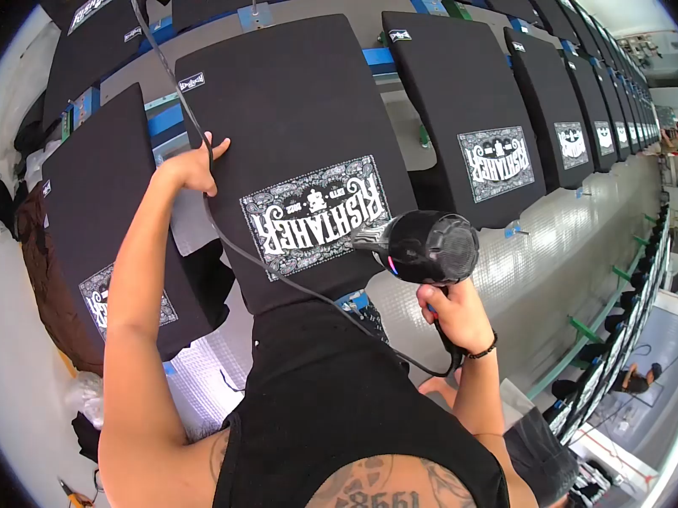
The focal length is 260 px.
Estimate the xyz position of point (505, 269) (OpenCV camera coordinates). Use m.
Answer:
(1.240, 0.115, 1.668)

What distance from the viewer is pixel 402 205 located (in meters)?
0.533

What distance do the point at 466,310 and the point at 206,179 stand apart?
406 millimetres

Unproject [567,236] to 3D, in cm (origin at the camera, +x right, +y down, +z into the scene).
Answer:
(220.2, -17.5, 180.0)

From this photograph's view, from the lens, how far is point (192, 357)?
4.224ft

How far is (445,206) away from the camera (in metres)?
0.601

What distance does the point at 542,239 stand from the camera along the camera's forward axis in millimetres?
1711

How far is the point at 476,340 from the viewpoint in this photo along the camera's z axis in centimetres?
26.5

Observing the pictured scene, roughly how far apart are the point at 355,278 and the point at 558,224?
2.298 m

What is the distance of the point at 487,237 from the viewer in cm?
158.4

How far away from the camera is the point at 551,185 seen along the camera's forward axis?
62.9 cm

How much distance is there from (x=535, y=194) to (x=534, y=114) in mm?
273

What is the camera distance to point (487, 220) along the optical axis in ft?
1.978

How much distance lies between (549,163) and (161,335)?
47.72 inches

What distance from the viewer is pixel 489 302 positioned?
5.530 ft

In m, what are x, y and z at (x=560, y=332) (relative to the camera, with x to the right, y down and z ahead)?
(2.472, 0.890, 2.032)

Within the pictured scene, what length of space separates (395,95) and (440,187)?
0.924 m
